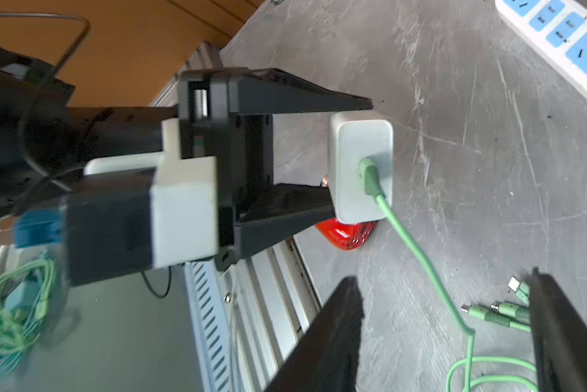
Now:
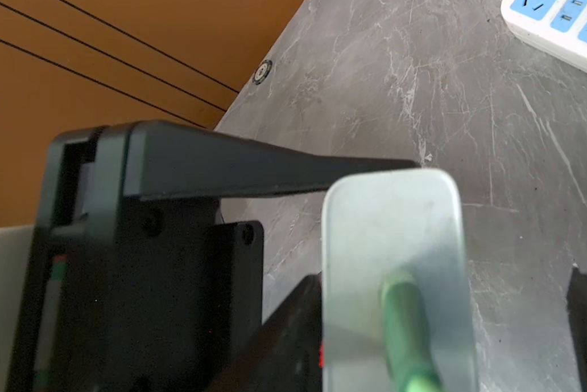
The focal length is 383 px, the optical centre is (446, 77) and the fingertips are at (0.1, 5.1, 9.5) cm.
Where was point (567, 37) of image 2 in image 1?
[538, 35]
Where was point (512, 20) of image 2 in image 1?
[501, 10]
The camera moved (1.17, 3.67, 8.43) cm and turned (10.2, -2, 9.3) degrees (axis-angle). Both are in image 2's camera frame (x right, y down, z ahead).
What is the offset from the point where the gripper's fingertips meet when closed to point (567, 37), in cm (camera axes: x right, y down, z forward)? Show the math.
Match in image 1: (538, 35)
Lens distortion: small
Without the rotation = (538, 35) rotated by (-10.2, 2, -9.3) degrees = (549, 88)
Disparity in y = 88 - 37 = 51 px
Pixels from centre = 88 - 77 = 11 px
Depth = (focal length * move down - pixels from centre * move ahead) / disparity = (383 * 3.67 - 11 * 8.43) / 51 = (1405.61 - 92.73) / 51 = 1312.88 / 51 = 25.7 cm
Right of the camera: about 8.1 cm
Down from the camera: about -2.5 cm
Offset = (right, down, depth) - fingertips = (8.1, -2.5, 25.7) - (0.1, 5.1, 9.5) = (8.0, -7.6, 16.2) cm
Between the fingers? no
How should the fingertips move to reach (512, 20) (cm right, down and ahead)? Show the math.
Match in image 1: (501, 10)
Lens distortion: small
Without the rotation = (501, 10) rotated by (-10.2, 2, -9.3) degrees = (508, 69)
Disparity in y = 69 - 20 = 49 px
Pixels from centre = 69 - 77 = -8 px
Depth = (focal length * move down - pixels from centre * move ahead) / disparity = (383 * 3.67 - (-8) * 8.43) / 49 = (1405.61 - (-67.44)) / 49 = 1473.05 / 49 = 30.1 cm
Right of the camera: about 5.2 cm
Down from the camera: about -4.2 cm
Offset = (right, down, depth) - fingertips = (5.2, -4.2, 30.1) - (0.1, 5.1, 9.5) = (5.1, -9.3, 20.6) cm
Between the fingers? no
